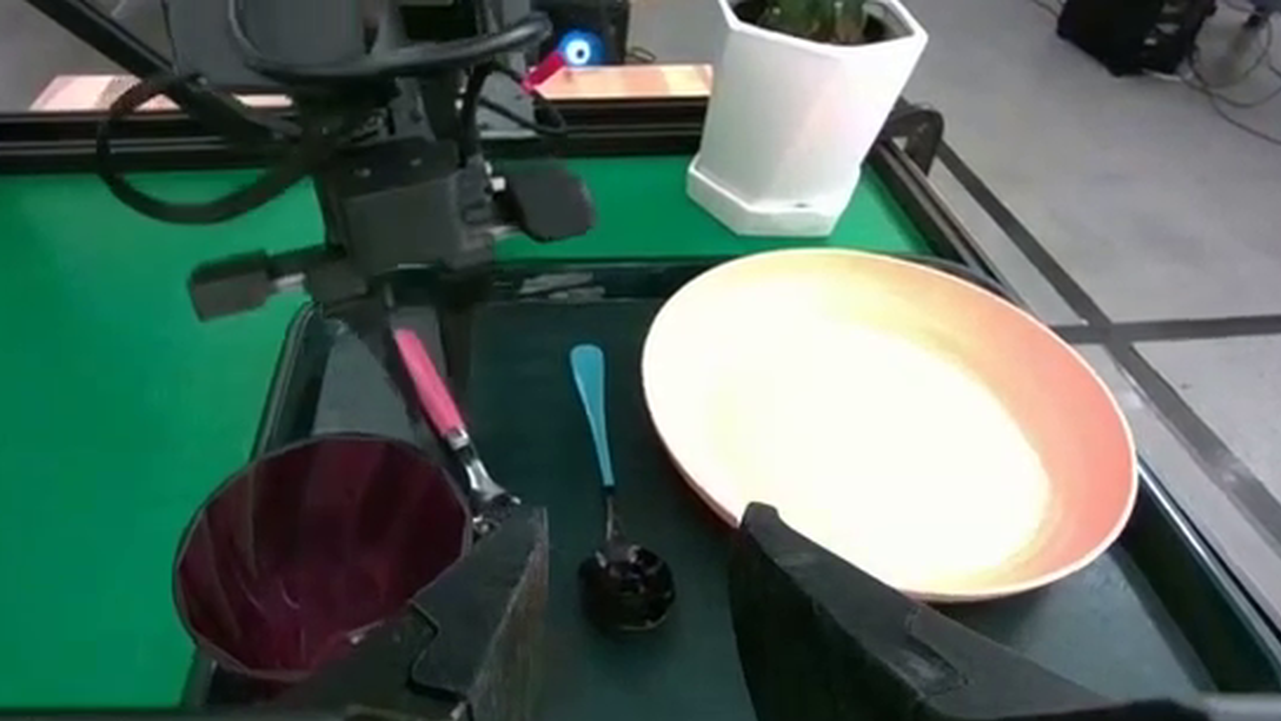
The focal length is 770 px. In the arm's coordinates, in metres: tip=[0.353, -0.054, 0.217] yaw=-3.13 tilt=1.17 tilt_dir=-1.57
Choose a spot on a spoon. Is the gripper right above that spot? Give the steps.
Spoon: at (629, 587)
Going straight down, the gripper lands: below the picture
Error right in the picture ≈ 0.014 m
Error up in the picture ≈ 0.128 m
Picture right, in the arm's axes = (cos(yaw), sin(yaw)) = (cos(-3.13), sin(-3.13)) = (-1.000, -0.012)
Picture up, in the arm's axes = (-sin(yaw), cos(yaw)) = (0.012, -1.000)
Move = error right × picture right + error up × picture up = 0.014 × (-1.000, -0.012) + 0.128 × (0.012, -1.000) = (-0.012, -0.128) m
Target = tip + move = (0.353, -0.054) + (-0.012, -0.128) = (0.341, -0.182) m
Length of the move = √((-0.012)² + (-0.128)²) = 0.129 m
Lined up (within 0.02 m)? 0.129 ≥ 0.02, so no
